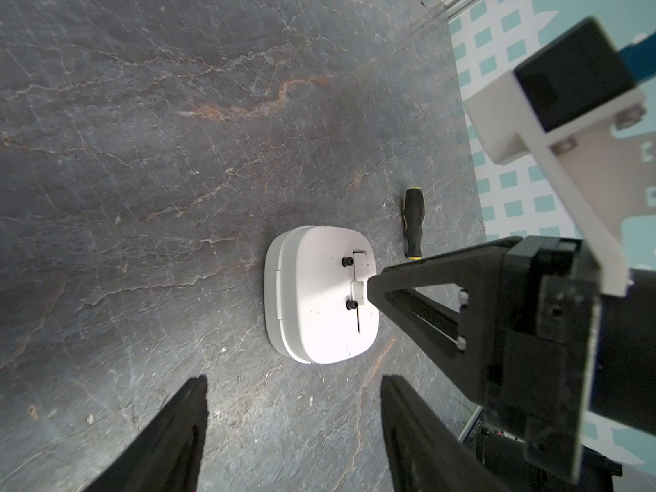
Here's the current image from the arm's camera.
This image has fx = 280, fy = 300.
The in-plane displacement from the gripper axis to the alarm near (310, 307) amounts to 1.3 cm right and 3.1 cm down.
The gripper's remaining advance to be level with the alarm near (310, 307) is 8.0 cm.
